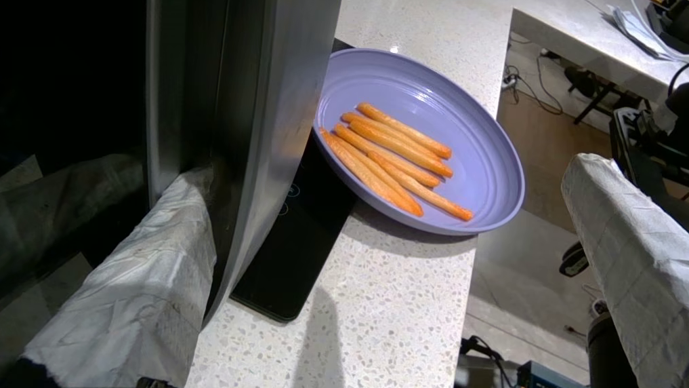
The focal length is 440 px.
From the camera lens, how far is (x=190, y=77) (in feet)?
0.368

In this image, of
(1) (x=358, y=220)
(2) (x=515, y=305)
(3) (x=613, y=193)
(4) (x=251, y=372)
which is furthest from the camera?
(2) (x=515, y=305)

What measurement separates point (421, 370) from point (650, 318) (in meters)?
0.187

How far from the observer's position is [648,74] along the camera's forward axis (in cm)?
71.9

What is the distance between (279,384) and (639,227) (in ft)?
0.596

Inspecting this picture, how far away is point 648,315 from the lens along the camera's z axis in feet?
0.255

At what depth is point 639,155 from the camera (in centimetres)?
58.2

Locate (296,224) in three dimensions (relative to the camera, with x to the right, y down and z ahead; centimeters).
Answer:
(-3.0, 1.9, 27.7)

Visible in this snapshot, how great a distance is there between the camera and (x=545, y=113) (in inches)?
85.27

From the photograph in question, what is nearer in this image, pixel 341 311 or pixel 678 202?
pixel 341 311

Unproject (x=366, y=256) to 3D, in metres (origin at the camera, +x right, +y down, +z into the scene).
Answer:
(0.015, 0.040, 0.285)

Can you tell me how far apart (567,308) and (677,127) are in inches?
40.35

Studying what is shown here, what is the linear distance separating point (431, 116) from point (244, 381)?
0.936ft

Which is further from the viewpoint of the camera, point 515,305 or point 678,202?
point 515,305

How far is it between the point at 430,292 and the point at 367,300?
46 mm

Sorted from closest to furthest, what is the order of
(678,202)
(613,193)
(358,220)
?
1. (613,193)
2. (358,220)
3. (678,202)

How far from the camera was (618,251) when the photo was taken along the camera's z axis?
8.9 cm

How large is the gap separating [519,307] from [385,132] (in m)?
1.204

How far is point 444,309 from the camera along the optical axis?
279 mm

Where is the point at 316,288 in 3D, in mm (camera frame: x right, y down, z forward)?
(-16, 55, 258)

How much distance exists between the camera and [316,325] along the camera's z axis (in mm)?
243

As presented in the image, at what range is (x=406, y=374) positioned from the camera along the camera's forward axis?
24.2 cm

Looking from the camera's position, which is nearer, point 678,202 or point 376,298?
point 376,298
